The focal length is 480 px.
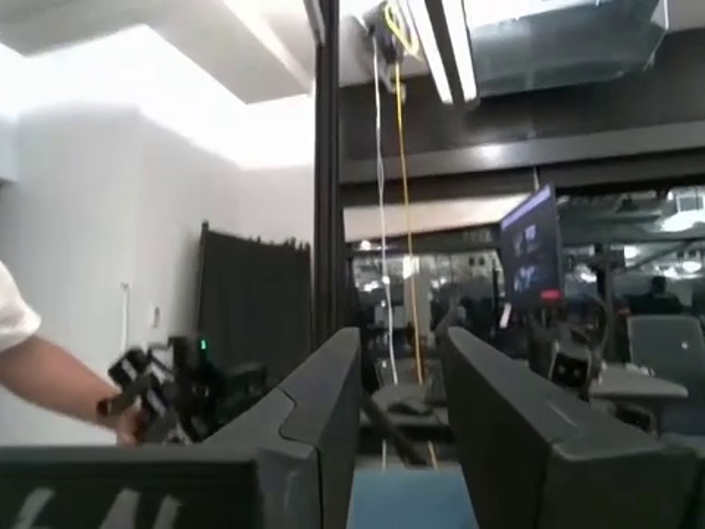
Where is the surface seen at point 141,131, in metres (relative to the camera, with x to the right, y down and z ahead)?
(-1.363, -0.861, 3.102)

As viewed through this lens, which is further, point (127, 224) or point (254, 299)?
point (254, 299)

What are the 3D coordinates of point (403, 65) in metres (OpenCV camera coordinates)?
(0.407, -1.596, 3.813)

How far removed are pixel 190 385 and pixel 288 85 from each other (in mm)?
3364

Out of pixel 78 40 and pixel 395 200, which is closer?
pixel 78 40

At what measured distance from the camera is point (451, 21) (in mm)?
1948

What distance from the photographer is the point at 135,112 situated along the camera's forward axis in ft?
10.109

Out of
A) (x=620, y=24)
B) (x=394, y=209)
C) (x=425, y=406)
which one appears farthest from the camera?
(x=394, y=209)

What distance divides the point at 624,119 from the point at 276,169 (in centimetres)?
271.1

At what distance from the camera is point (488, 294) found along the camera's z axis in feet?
12.579

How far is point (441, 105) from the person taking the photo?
3.967 metres

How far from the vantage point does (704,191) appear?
133.30 inches

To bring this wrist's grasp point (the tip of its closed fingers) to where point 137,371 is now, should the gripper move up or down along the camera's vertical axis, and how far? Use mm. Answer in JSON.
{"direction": "down", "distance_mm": 154}

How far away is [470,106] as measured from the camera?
388.0 centimetres

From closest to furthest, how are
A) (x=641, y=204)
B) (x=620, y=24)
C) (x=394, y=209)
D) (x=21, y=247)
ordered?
(x=620, y=24) < (x=21, y=247) < (x=641, y=204) < (x=394, y=209)

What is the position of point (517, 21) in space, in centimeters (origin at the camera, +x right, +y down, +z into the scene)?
(101.8, -149.9, 290.6)

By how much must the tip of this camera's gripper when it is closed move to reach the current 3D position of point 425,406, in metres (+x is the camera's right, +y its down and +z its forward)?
(0.185, 0.366, 1.183)

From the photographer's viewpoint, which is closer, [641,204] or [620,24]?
[620,24]

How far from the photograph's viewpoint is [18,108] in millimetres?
3347

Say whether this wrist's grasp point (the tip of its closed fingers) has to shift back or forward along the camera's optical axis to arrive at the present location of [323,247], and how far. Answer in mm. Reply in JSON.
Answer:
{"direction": "forward", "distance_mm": 731}

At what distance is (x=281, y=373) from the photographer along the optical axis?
11.468 feet

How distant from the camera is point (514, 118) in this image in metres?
3.753

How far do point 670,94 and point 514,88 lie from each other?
110.5 cm

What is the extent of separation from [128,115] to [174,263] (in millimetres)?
1001

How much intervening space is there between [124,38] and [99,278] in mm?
1587

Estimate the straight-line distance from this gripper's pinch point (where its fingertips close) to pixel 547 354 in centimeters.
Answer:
58.7

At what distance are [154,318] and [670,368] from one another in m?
3.334
